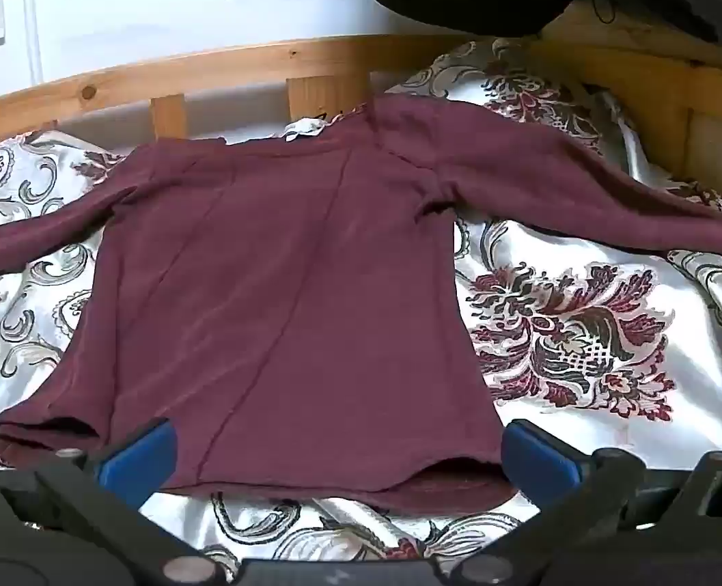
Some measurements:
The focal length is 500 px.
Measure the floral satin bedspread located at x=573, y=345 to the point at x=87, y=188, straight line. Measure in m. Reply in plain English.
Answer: The distance from the floral satin bedspread located at x=573, y=345 to the point at x=87, y=188 is 0.566 metres.
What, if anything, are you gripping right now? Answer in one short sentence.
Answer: I'm not gripping anything; my fingers are wide open.
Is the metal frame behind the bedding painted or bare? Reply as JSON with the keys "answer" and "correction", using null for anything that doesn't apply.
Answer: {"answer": null, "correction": "The frame behind the bedding is wooden, not metal."}
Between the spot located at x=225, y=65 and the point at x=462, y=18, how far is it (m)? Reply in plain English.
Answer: Going straight from the point at x=462, y=18 to the spot located at x=225, y=65 covers 0.324 metres.
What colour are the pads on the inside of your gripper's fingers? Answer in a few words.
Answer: Blue
